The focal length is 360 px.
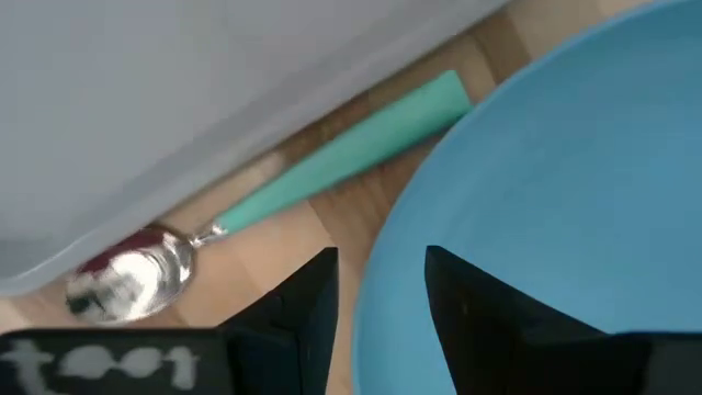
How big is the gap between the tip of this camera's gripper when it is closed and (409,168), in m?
0.055

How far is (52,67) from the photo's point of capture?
0.151 m

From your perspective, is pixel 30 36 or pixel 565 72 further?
pixel 30 36

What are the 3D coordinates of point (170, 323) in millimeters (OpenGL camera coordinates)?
(-93, -62, -180)

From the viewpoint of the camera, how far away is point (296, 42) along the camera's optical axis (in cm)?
14.2

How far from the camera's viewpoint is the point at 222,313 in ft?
0.577

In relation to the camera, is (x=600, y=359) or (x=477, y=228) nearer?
(x=600, y=359)

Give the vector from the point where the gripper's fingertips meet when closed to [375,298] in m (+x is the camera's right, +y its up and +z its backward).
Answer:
(0.000, -0.024, -0.048)

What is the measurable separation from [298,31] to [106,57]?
0.083 meters

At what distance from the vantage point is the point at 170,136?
155mm

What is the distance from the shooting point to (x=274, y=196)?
0.158 metres

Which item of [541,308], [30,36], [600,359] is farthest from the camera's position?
[30,36]

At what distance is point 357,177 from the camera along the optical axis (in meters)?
0.154

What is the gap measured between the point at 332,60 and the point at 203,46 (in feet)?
0.177

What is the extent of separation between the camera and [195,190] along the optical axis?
16.0 centimetres

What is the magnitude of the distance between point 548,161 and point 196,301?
0.568 ft

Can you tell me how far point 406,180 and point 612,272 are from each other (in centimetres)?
9.9

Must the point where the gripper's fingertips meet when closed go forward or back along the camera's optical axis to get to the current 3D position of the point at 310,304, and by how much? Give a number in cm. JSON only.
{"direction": "back", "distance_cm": 4.0}

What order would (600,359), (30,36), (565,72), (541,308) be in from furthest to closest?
1. (30,36)
2. (565,72)
3. (541,308)
4. (600,359)

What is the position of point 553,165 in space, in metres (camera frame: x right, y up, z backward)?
(0.081, 0.015, -0.143)

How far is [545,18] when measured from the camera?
0.441ft

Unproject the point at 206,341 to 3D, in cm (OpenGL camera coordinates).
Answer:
(-1.5, -1.4, -3.5)

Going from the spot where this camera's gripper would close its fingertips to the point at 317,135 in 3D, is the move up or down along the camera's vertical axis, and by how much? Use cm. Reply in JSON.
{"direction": "up", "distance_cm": 4.7}

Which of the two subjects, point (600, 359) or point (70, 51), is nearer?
point (600, 359)

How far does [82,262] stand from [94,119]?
0.229ft

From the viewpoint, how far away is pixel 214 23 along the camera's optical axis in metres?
0.142
